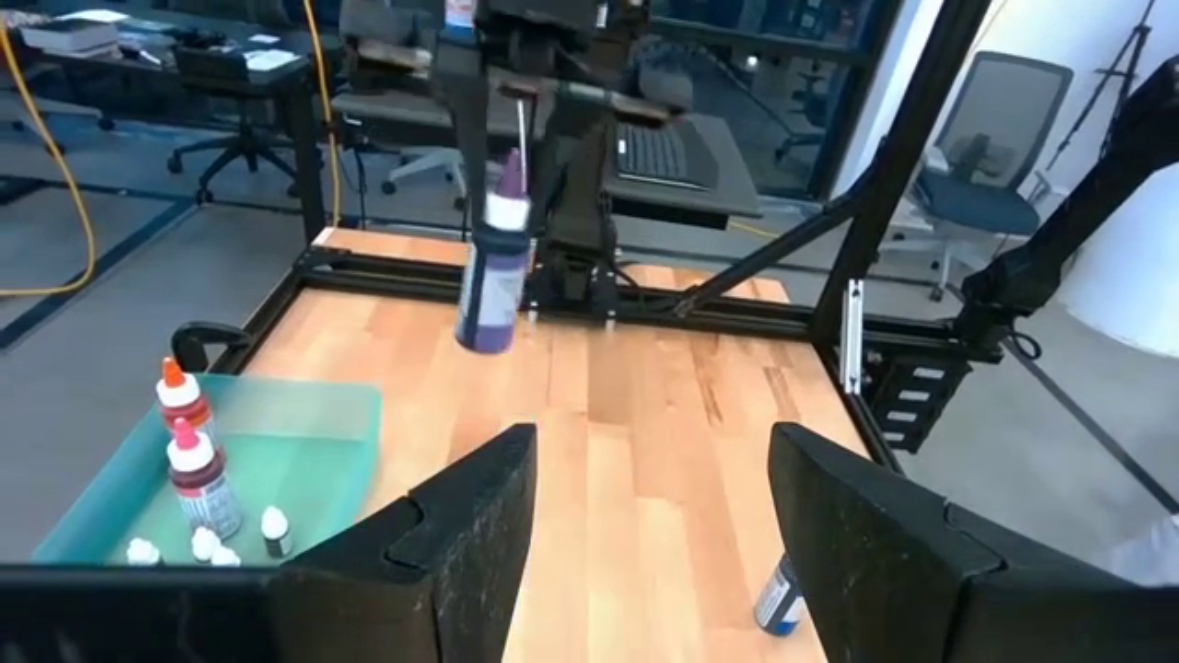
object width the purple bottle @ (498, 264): 3.2 cm.
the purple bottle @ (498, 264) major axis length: 11.7 cm.
